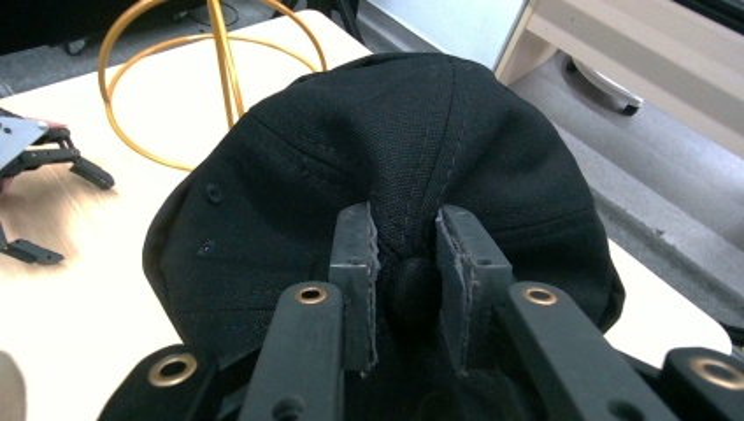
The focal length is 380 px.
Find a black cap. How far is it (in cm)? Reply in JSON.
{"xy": [399, 132], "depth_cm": 12.2}
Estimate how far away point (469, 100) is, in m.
0.140
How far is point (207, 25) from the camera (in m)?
1.595
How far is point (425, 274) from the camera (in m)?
0.098
